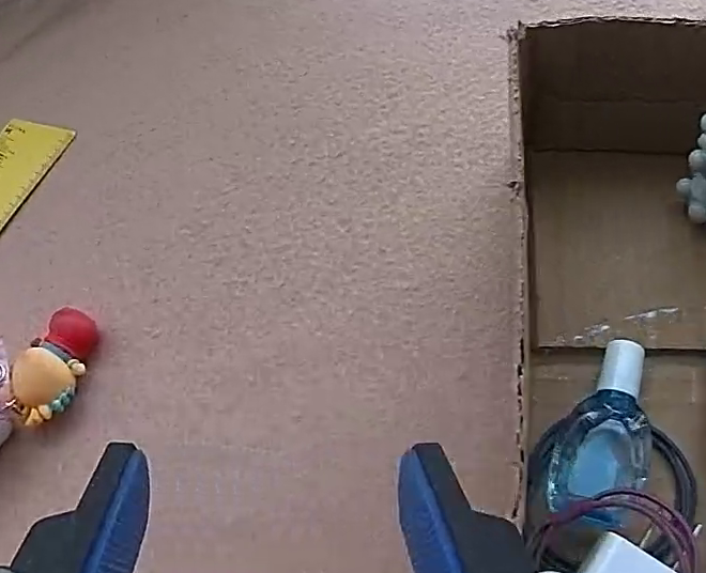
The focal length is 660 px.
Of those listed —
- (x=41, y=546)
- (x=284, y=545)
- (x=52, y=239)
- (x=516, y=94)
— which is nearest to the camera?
(x=41, y=546)

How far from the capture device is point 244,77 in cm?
28.9

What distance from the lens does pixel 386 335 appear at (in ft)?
0.745

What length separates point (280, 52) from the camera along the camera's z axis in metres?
0.292

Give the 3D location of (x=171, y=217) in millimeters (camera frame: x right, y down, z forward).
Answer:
(-74, -29, 263)

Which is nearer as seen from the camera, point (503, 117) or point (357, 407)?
point (357, 407)

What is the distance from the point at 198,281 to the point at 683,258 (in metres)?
0.180

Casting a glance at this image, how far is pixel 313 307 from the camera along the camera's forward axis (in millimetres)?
236

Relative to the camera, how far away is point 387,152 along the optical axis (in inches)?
10.18

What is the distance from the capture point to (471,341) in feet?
0.725

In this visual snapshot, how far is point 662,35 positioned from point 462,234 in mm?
101

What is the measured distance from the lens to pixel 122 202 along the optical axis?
27.2 centimetres

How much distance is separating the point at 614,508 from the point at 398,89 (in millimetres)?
185

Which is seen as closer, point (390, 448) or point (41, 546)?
point (41, 546)

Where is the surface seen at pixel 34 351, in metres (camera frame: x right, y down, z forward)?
(-0.120, 0.025, 0.230)

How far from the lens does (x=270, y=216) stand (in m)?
0.256

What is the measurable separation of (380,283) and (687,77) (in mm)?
133

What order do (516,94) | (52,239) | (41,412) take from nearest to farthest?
(516,94), (41,412), (52,239)

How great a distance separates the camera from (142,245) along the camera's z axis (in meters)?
0.260

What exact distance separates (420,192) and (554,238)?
0.055 metres

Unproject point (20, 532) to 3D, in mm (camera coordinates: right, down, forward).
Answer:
(-124, 95, 216)

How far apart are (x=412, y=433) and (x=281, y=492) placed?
0.047m
